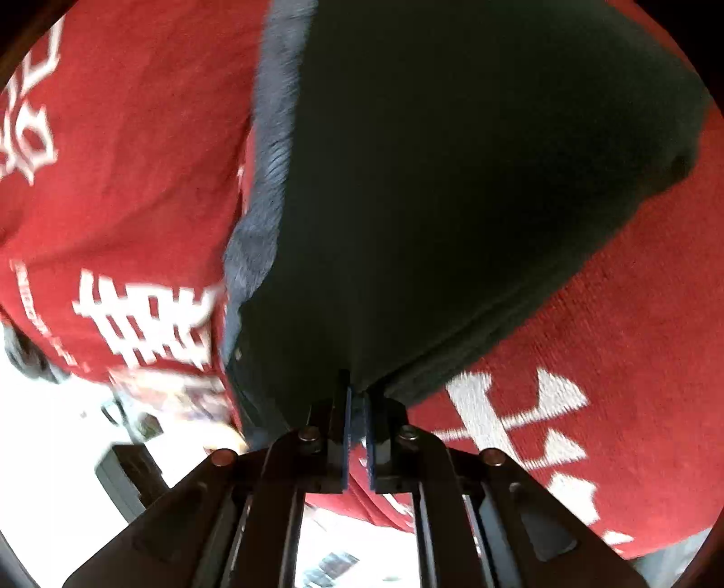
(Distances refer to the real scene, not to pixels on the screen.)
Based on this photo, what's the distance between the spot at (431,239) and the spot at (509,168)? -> ~0.041 metres
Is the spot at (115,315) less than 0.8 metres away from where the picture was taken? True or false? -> true
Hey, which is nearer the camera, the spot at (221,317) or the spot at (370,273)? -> the spot at (370,273)
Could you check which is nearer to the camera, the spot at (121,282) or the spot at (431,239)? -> the spot at (431,239)
